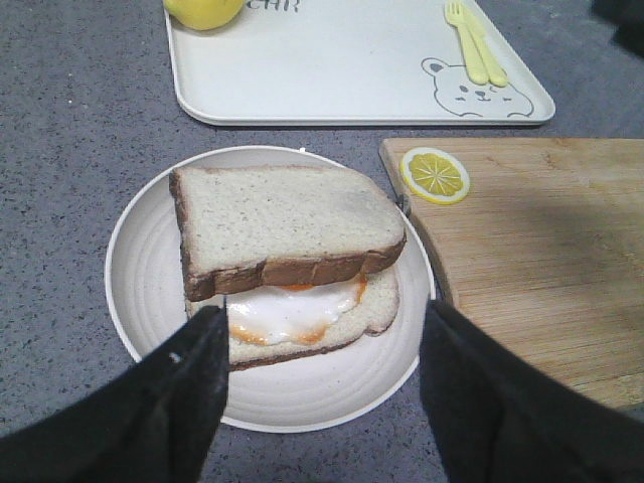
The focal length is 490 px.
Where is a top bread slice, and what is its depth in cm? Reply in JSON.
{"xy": [260, 225], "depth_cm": 28.6}
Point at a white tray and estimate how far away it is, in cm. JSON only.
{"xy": [296, 62], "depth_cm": 47.3}
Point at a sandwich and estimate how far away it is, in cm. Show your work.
Position in the image: (300, 244)
Edges: (183, 271), (404, 242)
Span in the image = √((404 - 183)² + (271 - 242)²) = 223 px
True span ≈ 13.2 cm
Distance from the camera = focal length · true span / span in the image = 490 · 13.2 / 223 = 29.0 cm
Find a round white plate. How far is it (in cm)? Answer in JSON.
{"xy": [318, 391], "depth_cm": 27.9}
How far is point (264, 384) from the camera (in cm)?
27.7
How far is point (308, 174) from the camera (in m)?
0.341
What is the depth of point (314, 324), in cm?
28.5
